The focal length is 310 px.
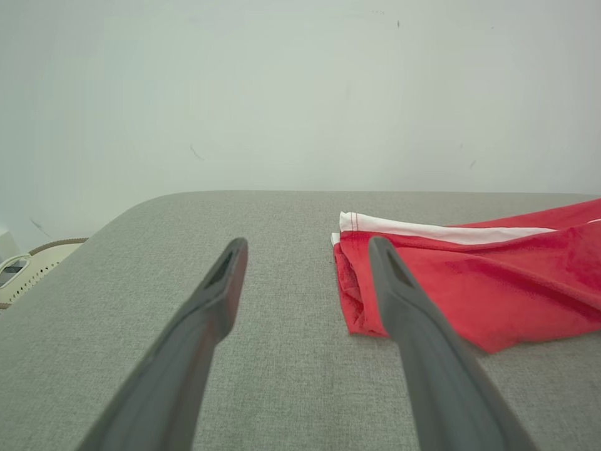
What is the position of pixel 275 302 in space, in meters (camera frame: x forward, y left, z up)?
(0.255, 0.021, -0.063)

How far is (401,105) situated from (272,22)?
0.266m

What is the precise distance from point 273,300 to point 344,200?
0.213m

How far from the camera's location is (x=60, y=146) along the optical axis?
617 millimetres

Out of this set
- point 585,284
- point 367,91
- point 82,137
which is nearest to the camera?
point 585,284

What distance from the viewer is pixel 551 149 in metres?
0.562

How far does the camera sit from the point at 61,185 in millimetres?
657

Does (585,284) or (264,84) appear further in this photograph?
(264,84)

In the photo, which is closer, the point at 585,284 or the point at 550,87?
the point at 585,284

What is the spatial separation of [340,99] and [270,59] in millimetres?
140

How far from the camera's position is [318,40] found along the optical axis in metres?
0.505

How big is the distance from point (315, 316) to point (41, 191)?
2.441ft

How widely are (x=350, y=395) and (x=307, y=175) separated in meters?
0.470

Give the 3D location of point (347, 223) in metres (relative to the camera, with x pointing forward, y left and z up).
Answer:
(0.288, -0.043, 0.002)

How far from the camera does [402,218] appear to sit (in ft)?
1.201

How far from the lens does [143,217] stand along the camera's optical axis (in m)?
0.422

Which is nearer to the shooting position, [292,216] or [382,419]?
[382,419]

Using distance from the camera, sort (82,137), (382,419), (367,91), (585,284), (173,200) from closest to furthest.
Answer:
(382,419) < (585,284) < (173,200) < (367,91) < (82,137)

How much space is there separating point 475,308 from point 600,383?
8.7 centimetres

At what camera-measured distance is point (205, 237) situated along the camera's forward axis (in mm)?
348

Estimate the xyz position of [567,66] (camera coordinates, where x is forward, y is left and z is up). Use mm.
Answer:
(496, -461, 275)

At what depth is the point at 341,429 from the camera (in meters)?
0.179

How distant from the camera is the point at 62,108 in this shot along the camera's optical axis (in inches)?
22.93
